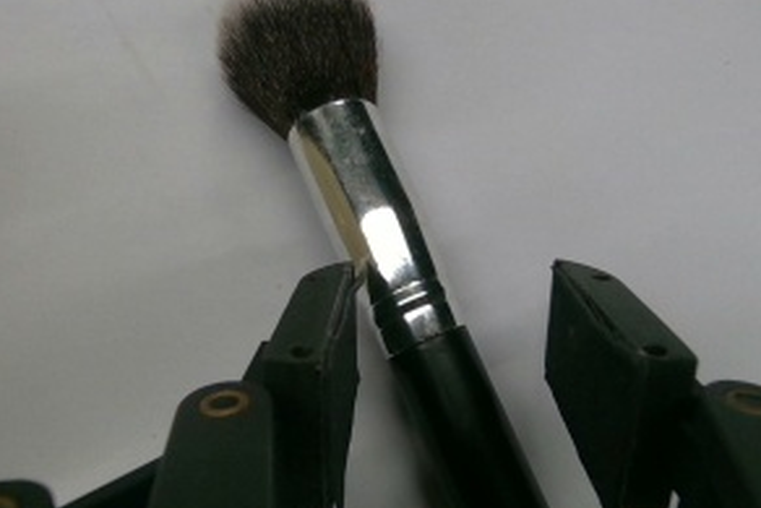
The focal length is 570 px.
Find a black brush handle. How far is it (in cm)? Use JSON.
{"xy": [491, 488], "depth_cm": 9.9}
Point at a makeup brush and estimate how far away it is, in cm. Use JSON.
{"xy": [298, 35], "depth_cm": 11.3}
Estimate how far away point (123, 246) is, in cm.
12.3
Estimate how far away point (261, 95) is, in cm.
11.8
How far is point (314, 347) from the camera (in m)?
0.072
